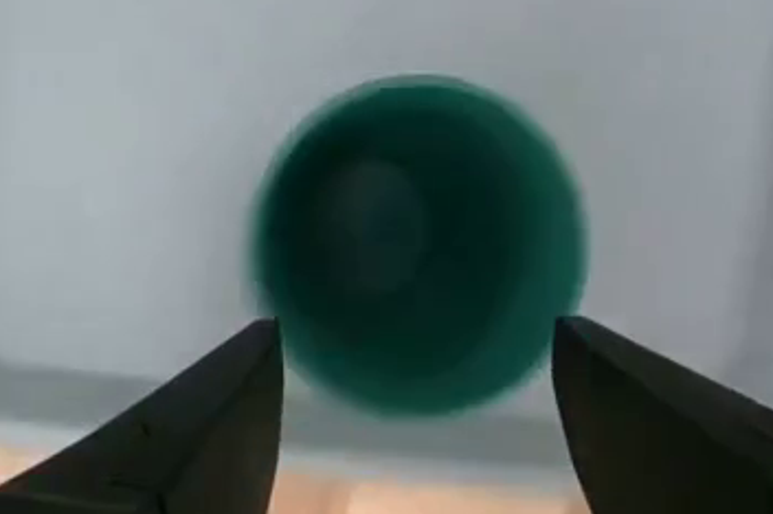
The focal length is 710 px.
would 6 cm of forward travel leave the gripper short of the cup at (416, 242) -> Yes
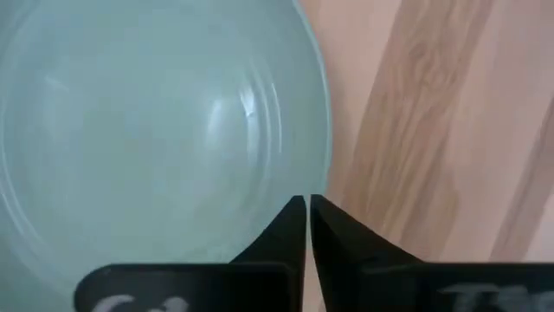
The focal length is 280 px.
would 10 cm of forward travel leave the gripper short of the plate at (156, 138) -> No
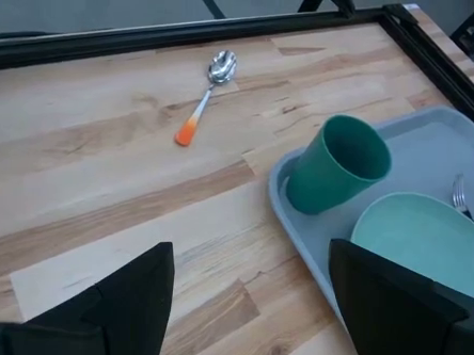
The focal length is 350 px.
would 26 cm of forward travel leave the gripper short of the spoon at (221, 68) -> Yes
